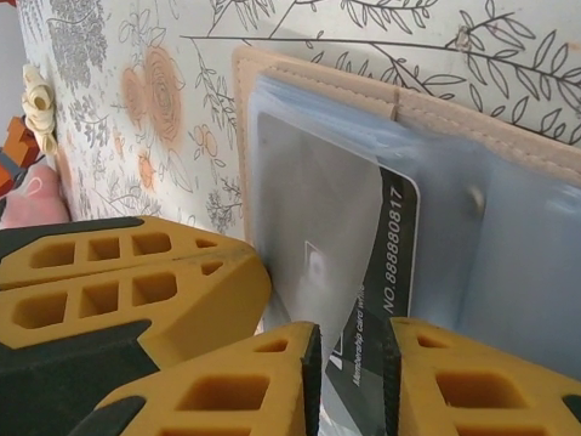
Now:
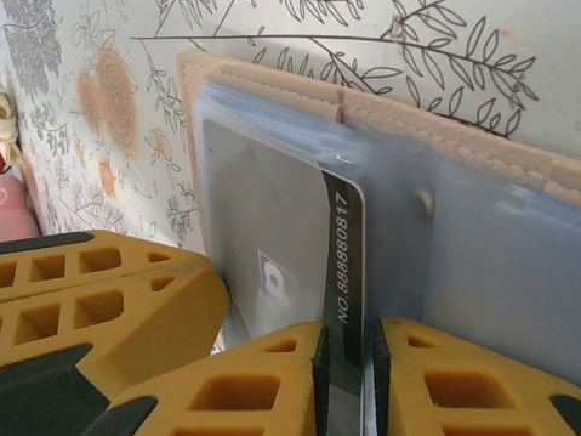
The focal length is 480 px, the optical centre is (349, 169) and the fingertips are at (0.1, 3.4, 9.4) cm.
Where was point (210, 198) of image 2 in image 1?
[259, 188]
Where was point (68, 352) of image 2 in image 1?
[129, 327]
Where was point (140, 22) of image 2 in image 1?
[192, 22]
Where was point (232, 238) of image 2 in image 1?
[280, 227]
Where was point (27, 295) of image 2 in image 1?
[87, 273]
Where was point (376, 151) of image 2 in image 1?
[432, 149]
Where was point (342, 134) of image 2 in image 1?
[398, 132]
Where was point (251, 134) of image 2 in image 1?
[307, 128]
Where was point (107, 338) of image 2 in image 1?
[163, 316]
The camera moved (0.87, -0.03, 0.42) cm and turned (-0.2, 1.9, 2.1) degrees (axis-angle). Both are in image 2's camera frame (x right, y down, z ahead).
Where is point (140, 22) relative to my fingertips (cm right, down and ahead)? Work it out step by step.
In image 1: (192, 22)
Lens distortion: small
Without the rotation = (192, 22) rotated by (0.2, -1.9, -2.1) degrees = (169, 25)
Shift in x = 169 - 140 = 29 px
Pixels from centre = 169 - 349 = -180 px
Depth = (focal length * move right - pixels from centre * move ahead) / shift = (480 * 0.87 - (-180) * 0.42) / 29 = (417.6 - (-75.6)) / 29 = 493.2 / 29 = 17.0 cm
Right of the camera = (x - centre x) * depth / focal length = (140 - 349) * 17.0 / 480 = -7.4 cm
Down from the camera = (y - centre y) * depth / focal length = (22 - 169) * 17.0 / 480 = -5.2 cm
Offset = (right, down, depth) - fingertips = (-7.4, -5.2, 17.0) - (0.1, 3.4, 9.4) = (-7.5, -8.6, 7.6) cm
Would the fingertips close on that exact spot? no
